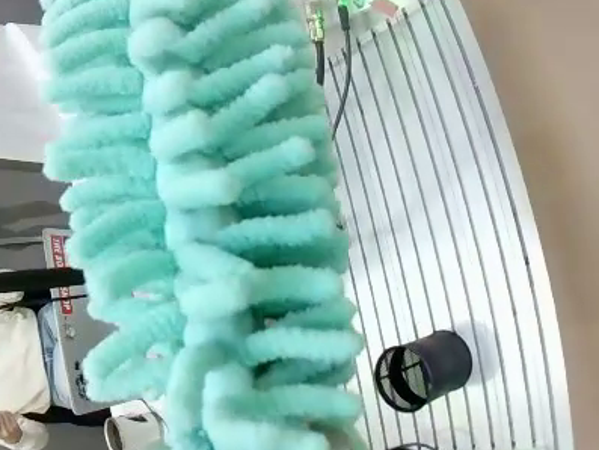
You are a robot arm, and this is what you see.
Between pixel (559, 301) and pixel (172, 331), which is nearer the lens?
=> pixel (172, 331)
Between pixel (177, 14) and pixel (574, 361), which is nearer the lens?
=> pixel (177, 14)
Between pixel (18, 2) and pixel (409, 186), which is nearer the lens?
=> pixel (409, 186)
